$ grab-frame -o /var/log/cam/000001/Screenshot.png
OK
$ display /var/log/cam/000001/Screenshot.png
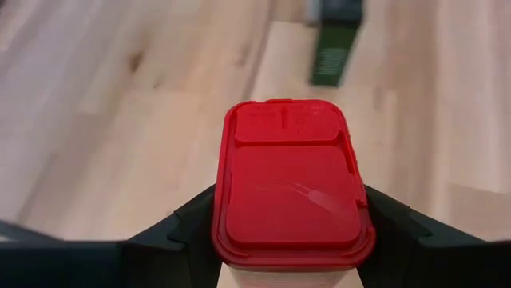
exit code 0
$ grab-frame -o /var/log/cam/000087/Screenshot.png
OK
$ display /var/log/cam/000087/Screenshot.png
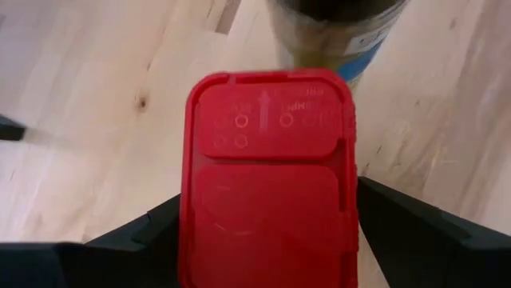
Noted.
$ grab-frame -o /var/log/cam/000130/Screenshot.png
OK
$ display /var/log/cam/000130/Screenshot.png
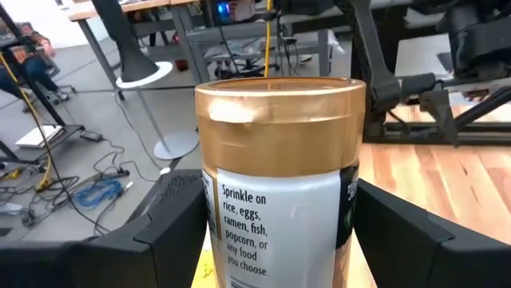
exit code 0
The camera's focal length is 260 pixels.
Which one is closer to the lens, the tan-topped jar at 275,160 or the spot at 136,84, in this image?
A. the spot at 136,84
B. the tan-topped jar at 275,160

B

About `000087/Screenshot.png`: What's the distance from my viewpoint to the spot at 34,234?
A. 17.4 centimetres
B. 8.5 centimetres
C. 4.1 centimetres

A

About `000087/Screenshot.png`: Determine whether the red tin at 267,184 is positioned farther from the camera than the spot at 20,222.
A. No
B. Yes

A

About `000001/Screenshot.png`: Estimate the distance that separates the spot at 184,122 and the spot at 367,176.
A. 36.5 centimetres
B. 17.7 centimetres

B

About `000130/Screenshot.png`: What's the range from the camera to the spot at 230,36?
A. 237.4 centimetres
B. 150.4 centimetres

A

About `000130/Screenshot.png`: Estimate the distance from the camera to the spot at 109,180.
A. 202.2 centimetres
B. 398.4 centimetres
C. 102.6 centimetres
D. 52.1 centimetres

A

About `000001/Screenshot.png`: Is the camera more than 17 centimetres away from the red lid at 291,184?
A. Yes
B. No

B

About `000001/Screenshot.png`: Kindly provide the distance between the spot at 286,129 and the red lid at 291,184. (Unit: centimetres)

2.2 centimetres

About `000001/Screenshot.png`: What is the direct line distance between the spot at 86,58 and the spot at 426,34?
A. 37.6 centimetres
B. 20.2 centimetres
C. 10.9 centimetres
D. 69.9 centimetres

A

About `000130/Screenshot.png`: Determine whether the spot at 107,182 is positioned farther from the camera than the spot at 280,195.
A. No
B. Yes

B

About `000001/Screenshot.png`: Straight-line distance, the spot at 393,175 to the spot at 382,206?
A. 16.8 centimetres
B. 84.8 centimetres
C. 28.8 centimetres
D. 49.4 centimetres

A

